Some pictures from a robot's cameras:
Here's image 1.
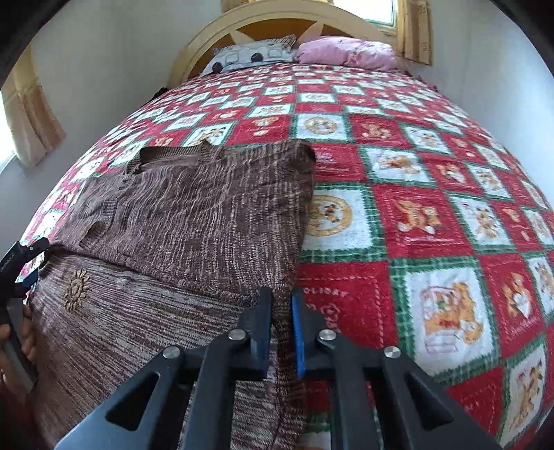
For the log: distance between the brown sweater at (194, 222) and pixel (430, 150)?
Approx. 0.334 metres
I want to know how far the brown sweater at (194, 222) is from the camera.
Approx. 0.174 metres
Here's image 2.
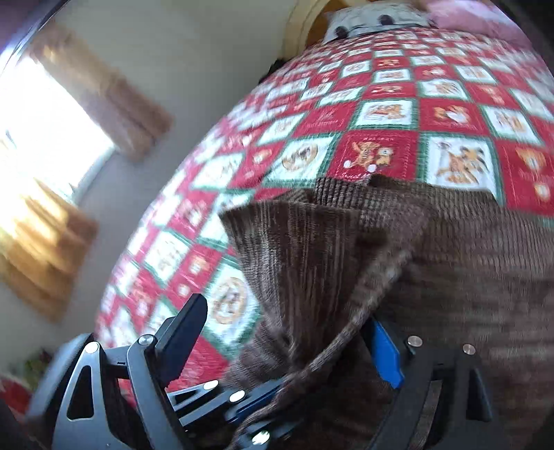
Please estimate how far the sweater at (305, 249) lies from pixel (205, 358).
Approx. 0.161 metres
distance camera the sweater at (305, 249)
Approx. 0.112 metres
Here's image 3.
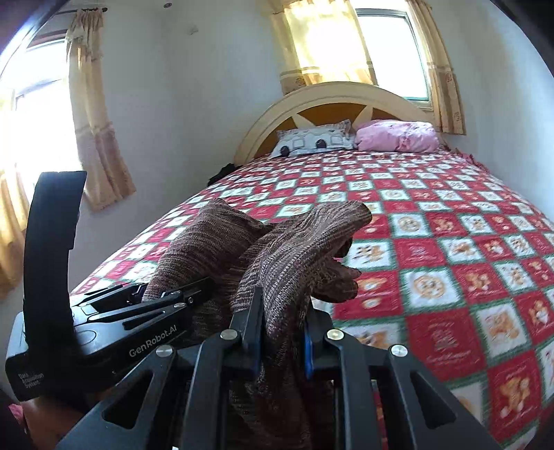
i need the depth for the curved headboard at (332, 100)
Approx. 1.376 metres
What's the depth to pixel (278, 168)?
Approx. 1.174 metres
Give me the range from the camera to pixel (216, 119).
Approx. 1.771 metres
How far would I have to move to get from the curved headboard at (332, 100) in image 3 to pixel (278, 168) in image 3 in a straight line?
Approx. 0.821 metres
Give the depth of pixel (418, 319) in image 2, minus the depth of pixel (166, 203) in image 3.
-1.553 metres
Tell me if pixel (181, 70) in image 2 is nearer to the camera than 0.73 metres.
No
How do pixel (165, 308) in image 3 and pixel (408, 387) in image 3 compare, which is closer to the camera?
Pixel (408, 387) in image 3
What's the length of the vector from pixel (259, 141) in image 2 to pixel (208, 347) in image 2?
Approx. 0.341 metres
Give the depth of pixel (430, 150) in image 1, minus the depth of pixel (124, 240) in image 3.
-1.035 metres
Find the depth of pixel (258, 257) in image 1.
Approx. 0.141 metres
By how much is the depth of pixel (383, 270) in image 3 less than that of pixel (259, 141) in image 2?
0.064 metres
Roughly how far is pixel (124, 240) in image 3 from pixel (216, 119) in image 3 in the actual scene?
Approx. 1.381 metres
